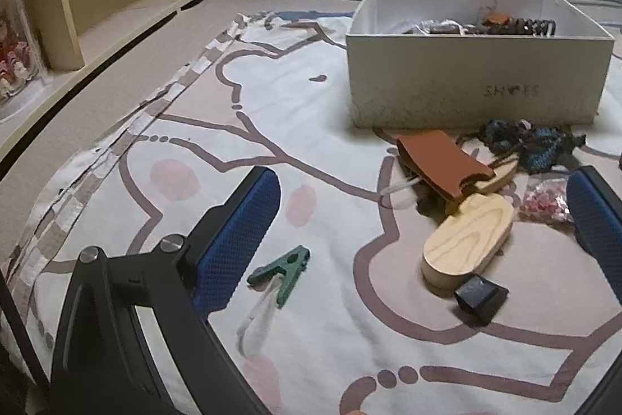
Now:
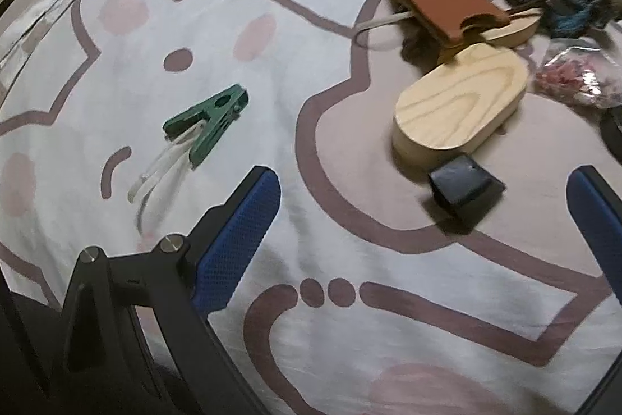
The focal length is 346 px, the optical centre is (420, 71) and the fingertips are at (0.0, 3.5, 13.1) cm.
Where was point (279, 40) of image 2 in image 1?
[321, 207]
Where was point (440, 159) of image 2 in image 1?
[460, 281]
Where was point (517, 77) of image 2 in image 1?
[505, 214]
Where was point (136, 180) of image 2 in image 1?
[242, 322]
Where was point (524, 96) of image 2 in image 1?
[513, 225]
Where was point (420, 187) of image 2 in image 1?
[449, 301]
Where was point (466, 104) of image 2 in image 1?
[472, 241]
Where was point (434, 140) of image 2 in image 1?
[454, 269]
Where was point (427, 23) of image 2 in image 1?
[433, 186]
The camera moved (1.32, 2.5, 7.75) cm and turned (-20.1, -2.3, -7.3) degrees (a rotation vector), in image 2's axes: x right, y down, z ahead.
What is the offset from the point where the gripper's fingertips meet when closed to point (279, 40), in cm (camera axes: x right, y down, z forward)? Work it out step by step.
Same point in image 1: (321, 207)
Lens distortion: noticeable, but triangulation still works here
With the camera's turn undone = (321, 207) rotated by (20.1, 2.3, 7.3) degrees = (334, 67)
Shift in x = 334 - 279 = 55 px
Pixels from centre = 334 - 420 = -86 px
Depth = (focal length * move right - pixels from centre * move ahead) / shift = (346 * 1.32 - (-86) * 7.75) / 55 = (456.72 - (-666.5)) / 55 = 1123.22 / 55 = 20.4 cm
Right of the camera: about -8.9 cm
Down from the camera: about -2.0 cm
From the fingertips = (right, down, depth) - fingertips = (-8.9, -2.0, 20.4) - (0.0, 3.5, 13.1) = (-8.9, -5.5, 7.3) cm
Between the fingers? no
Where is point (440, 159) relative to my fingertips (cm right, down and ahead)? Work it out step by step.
Same point in image 1: (460, 281)
Lens distortion: too large to triangulate
Estimated depth: about 15.7 cm
Right of the camera = (x - centre x) * depth / focal length = (440 - 420) * 15.7 / 346 = 0.9 cm
Down from the camera = (y - centre y) * depth / focal length = (159 - 71) * 15.7 / 346 = 4.0 cm
From the fingertips = (right, down, depth) - fingertips = (0.9, 4.0, 15.7) - (0.0, 3.5, 13.1) = (0.9, 0.5, 2.6) cm
Between the fingers? no
